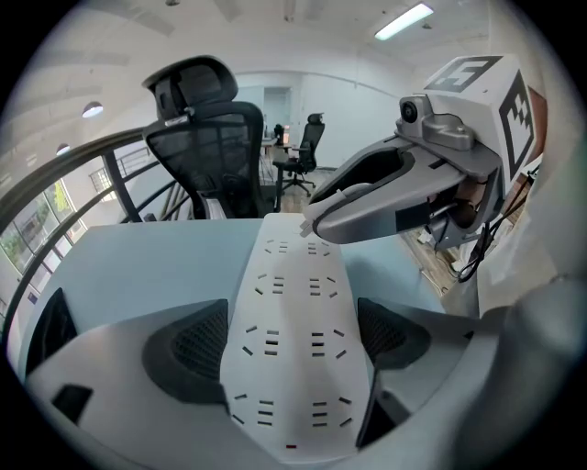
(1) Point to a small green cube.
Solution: Not in frame.
